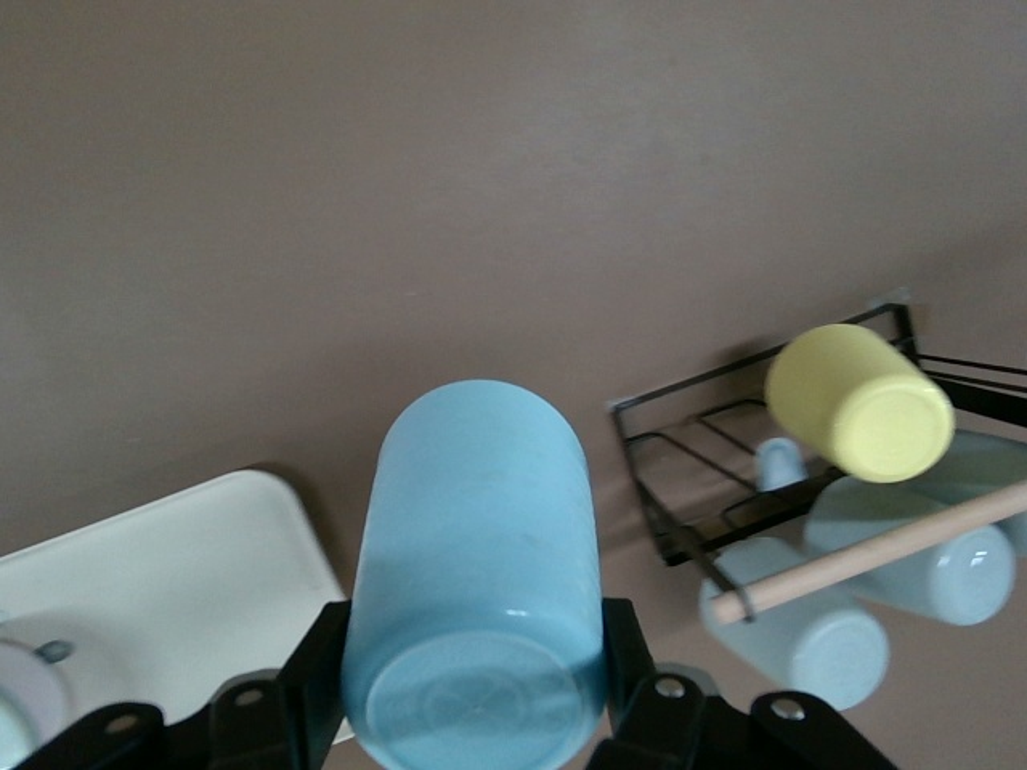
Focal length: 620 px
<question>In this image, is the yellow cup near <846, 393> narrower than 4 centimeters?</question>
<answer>no</answer>
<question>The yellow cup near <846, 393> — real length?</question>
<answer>Roughly 9.7 centimeters.</answer>
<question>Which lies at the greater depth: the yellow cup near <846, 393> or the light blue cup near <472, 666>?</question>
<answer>I think the yellow cup.</answer>
